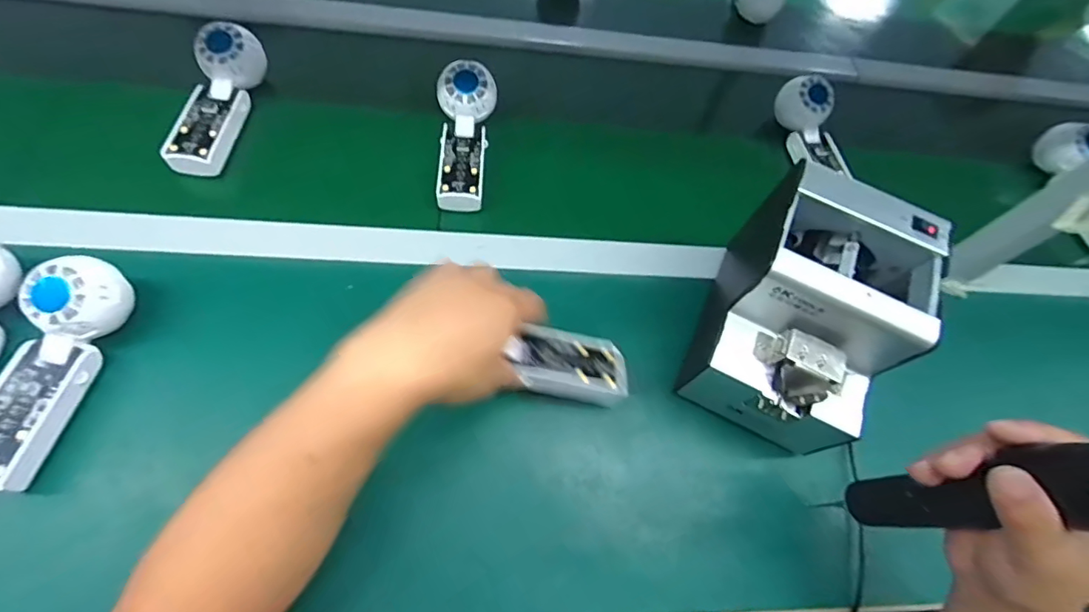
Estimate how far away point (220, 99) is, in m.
0.484
